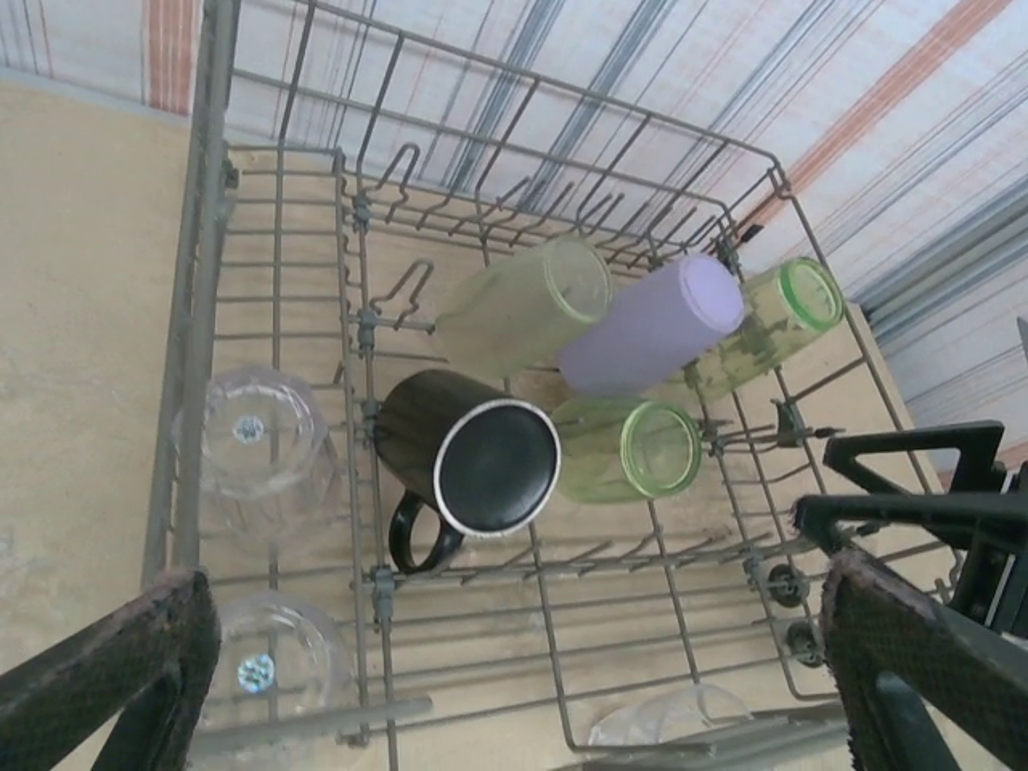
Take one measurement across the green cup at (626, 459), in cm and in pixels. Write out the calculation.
Physical size ≈ 6.9 cm
Opposite edges: (626, 397), (626, 500)
Apparent size = 500 - 397 = 103 px
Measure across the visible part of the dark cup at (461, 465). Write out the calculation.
Physical size ≈ 9.8 cm
Opposite edges: (395, 475), (559, 451)
Apparent size = √((559 - 395)² + (475 - 451)²) = 166 px
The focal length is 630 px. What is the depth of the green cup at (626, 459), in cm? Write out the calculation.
Depth = focal length · physical size / apparent size = 630 · 6.9 / 103 = 42.2 cm
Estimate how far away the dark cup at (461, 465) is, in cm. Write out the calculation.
Depth = focal length · physical size / apparent size = 630 · 9.8 / 166 = 37.2 cm
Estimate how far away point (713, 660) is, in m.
0.486
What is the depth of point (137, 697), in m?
0.082
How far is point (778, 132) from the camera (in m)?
0.625
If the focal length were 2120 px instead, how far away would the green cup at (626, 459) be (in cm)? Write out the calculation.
Depth = focal length · physical size / apparent size = 2120 · 6.9 / 103 = 142.0 cm
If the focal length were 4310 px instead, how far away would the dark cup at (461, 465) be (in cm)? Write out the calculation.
Depth = focal length · physical size / apparent size = 4310 · 9.8 / 166 = 254.4 cm
